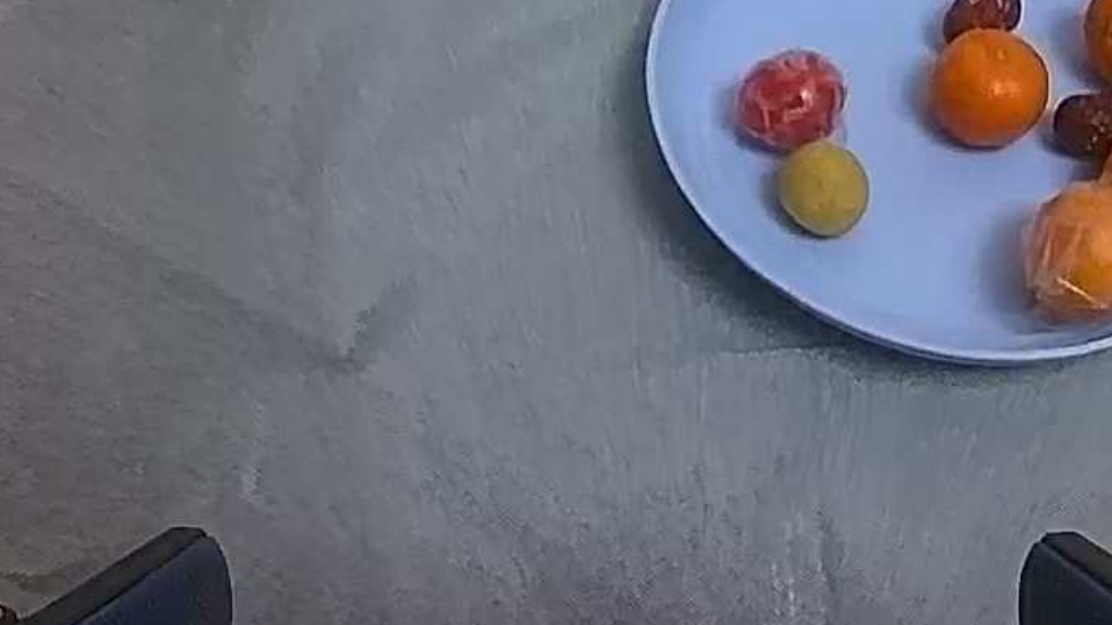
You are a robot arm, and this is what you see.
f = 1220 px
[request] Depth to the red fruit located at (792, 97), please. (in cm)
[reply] 35.5 centimetres.
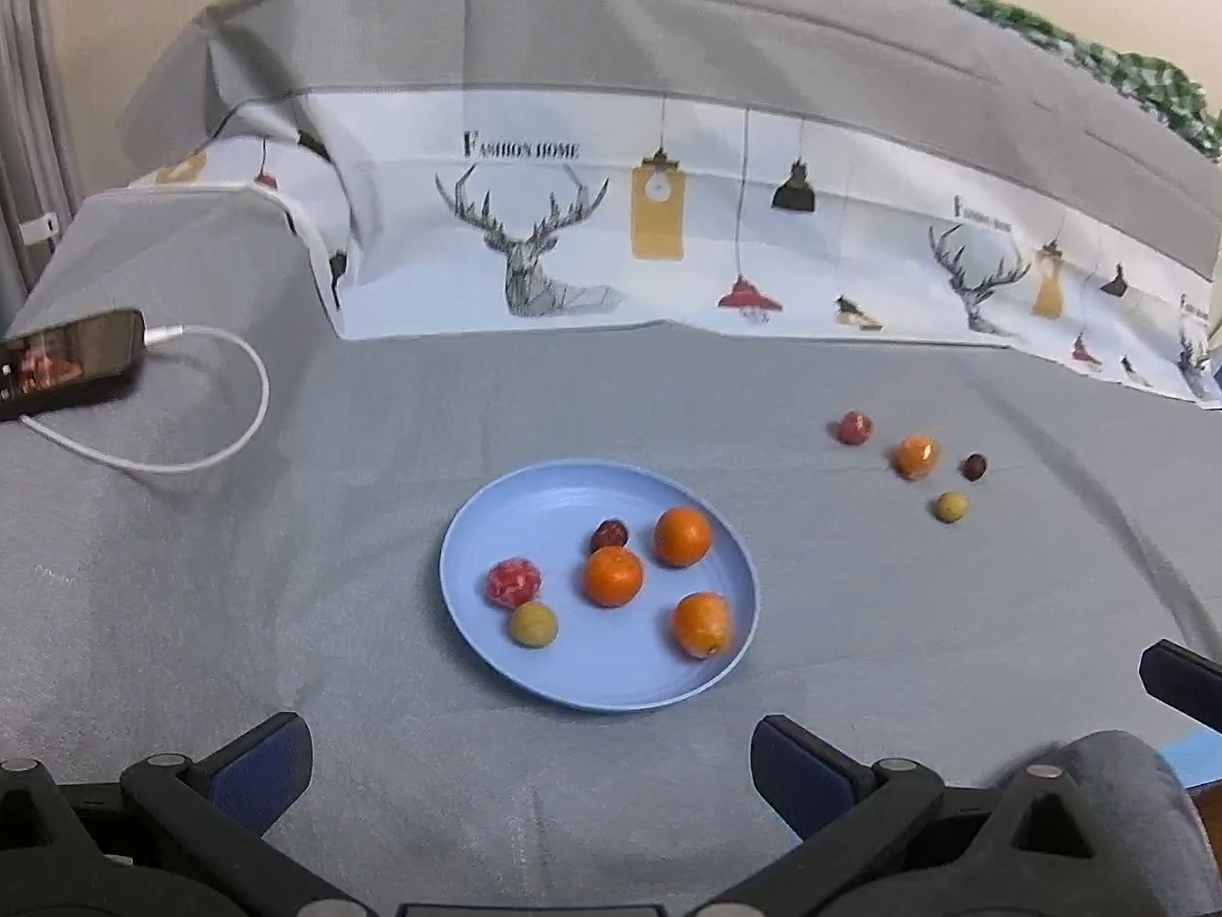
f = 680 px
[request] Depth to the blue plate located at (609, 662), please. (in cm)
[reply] 39.1 centimetres.
